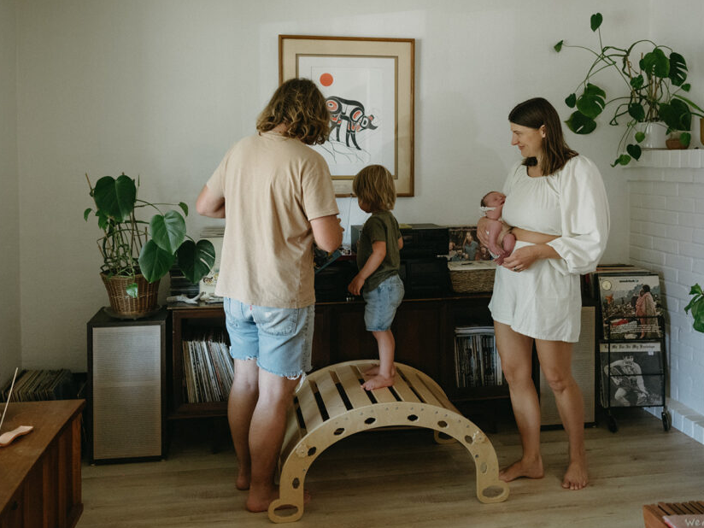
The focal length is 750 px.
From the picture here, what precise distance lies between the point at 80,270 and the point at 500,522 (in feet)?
7.74

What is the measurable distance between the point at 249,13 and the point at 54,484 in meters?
2.46

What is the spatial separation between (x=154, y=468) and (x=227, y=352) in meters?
0.60

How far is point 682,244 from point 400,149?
60.3 inches

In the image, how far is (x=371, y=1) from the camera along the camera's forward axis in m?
3.89

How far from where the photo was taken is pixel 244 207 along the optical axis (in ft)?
8.75

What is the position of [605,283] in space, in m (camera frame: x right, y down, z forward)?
(1.28, 0.10, 3.76)

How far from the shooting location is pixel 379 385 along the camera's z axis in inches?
124

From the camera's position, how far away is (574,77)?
13.4 ft

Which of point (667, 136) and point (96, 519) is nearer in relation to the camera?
point (96, 519)

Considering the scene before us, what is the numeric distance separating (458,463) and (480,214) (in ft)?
4.51

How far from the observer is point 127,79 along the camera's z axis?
12.4ft

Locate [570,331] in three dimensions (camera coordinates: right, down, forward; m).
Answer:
(0.87, 0.27, 2.98)

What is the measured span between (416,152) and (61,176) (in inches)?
70.5

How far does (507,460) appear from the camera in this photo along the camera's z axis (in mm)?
3389

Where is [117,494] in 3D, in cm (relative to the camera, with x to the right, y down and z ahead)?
(-95, 94, 309)

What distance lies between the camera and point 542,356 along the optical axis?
3.04 meters

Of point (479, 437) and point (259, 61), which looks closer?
point (479, 437)

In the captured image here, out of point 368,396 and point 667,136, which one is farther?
point 667,136

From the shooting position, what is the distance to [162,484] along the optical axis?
319cm

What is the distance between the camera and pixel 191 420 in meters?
3.70
